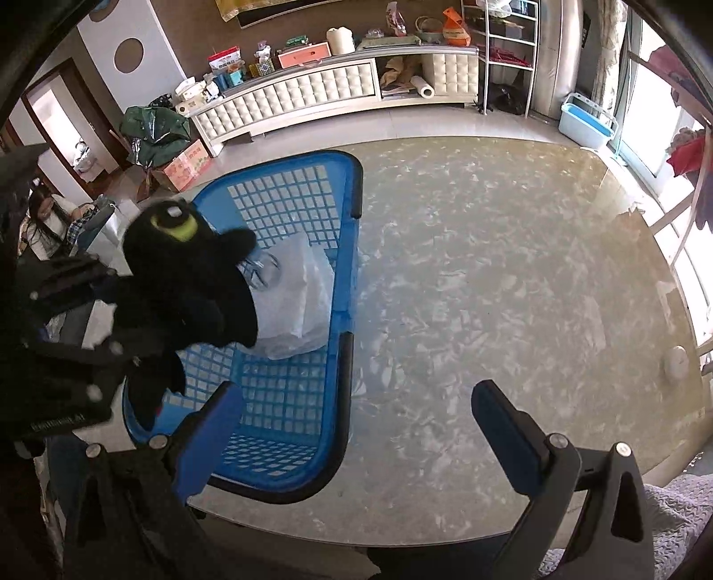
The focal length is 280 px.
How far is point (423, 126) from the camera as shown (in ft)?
3.912

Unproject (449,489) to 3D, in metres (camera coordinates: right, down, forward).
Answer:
(0.082, 0.165, 0.195)

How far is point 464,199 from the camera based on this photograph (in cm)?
34.2

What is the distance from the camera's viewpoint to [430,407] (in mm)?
234

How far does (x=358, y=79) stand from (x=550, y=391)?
5.304 feet

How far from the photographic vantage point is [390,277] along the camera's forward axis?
30.5 centimetres

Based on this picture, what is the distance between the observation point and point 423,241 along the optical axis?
0.320m

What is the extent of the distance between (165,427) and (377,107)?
5.578 feet

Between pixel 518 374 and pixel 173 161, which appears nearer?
pixel 518 374

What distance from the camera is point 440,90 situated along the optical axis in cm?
117.2

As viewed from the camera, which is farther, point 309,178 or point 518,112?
point 518,112

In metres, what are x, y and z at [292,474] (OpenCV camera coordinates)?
(-0.032, 0.081, 0.110)

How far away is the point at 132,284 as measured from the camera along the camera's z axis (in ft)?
0.377

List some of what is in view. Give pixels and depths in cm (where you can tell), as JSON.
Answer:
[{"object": "small white puck", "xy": [675, 362]}, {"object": "white cabinet", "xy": [312, 94], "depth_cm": 118.9}, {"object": "grey knitted cloth", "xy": [669, 527]}, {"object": "glossy marble-look table", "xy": [490, 290], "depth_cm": 27.5}, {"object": "clear plastic bag", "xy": [294, 304]}, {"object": "dragon", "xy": [192, 277], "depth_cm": 11.3}]

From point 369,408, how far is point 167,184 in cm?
185.1

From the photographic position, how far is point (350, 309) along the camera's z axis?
5.83 inches

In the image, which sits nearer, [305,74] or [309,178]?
[309,178]

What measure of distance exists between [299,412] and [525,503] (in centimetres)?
24.2
